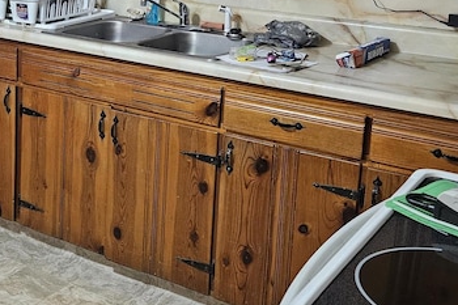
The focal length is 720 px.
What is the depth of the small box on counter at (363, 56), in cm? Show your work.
Opposite edges: (338, 65), (392, 43)
Actual size ≈ 21.8 cm
Apparent size = √((392 − 338)² + (65 − 43)²) = 58 px
Distance from the camera = focal length × actual size ÷ apparent size = 720 × 21.8 ÷ 58 = 270.6 cm
